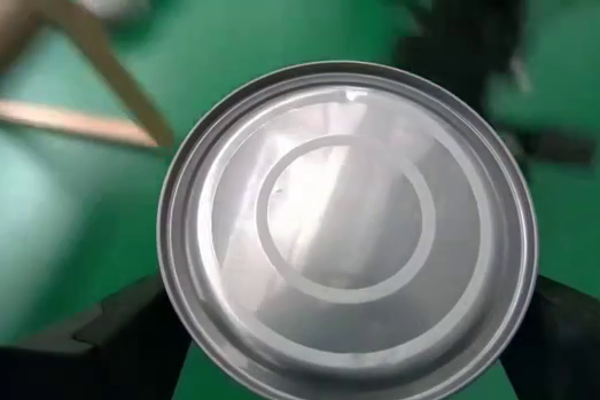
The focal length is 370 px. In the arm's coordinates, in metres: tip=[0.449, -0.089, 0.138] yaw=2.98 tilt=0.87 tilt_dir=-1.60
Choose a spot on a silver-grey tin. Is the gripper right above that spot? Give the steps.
Silver-grey tin: at (347, 230)
Going straight down, the gripper lands at: (340, 274)
Offset right in the image ≈ 0.004 m
Offset up in the image ≈ 0.000 m
Image right, in the arm's axes = (cos(yaw), sin(yaw)) = (cos(2.98), sin(2.98)) = (-0.987, 0.161)
Image up, in the arm's axes = (-sin(yaw), cos(yaw)) = (-0.161, -0.987)
Move = offset right * image right + offset up * image up = 0.004 * (-0.987, 0.161) + 0.000 * (-0.161, -0.987) = (-0.004, 0.001) m
New position = tip + move = (0.449, -0.089) + (-0.004, 0.001) = (0.445, -0.088) m
Distance to move = sqrt((-0.004)^2 + 0.001^2) = 0.004 m
Lined up (within 0.02 m)? 0.004 < 0.02, so yes
